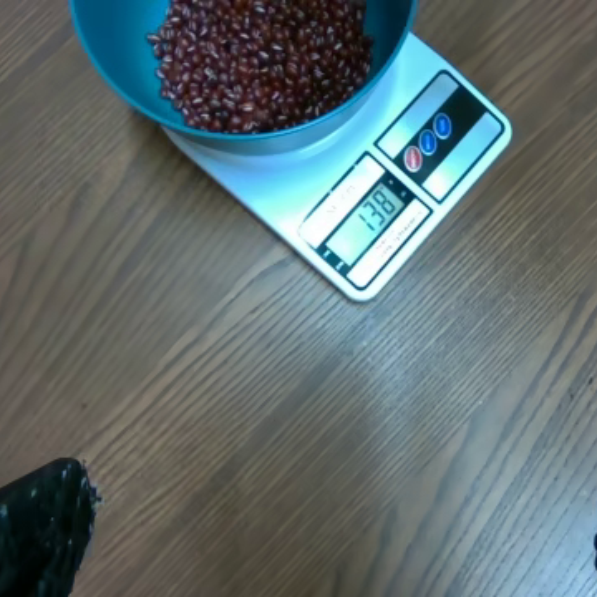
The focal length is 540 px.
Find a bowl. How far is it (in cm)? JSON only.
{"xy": [118, 57], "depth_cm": 27.5}
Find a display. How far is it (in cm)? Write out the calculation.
Position in the image: (380, 206)
Edges: (337, 256), (392, 193)
Span in pixels = √((392 − 337)² + (256 − 193)²) = 84 px
Real span ≈ 5.2 cm
Distance from the camera = focal length × real span ÷ span in pixels = 540 × 5.2 ÷ 84 = 33.4 cm
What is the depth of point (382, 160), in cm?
33.0
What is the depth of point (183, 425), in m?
0.33
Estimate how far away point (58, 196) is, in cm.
34.5
